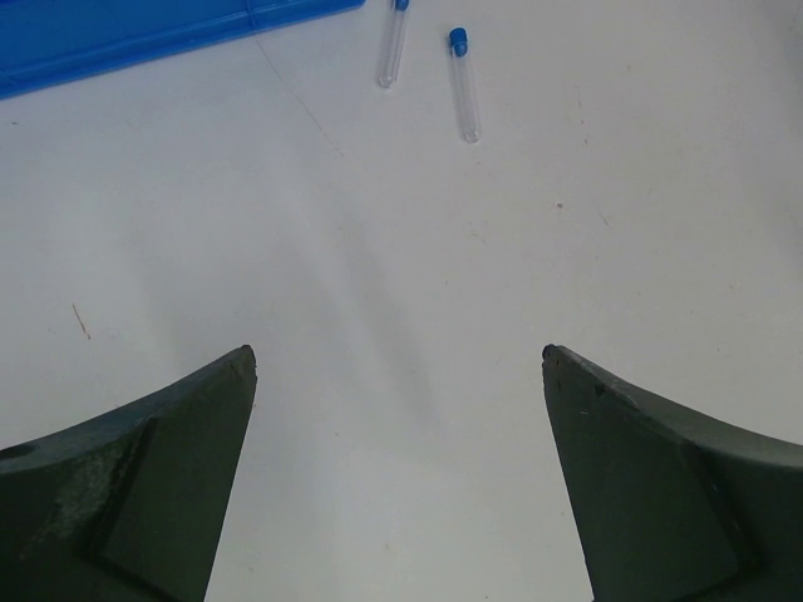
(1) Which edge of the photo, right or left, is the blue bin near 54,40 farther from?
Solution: Right.
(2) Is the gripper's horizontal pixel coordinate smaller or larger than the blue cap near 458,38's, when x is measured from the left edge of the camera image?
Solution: Smaller.
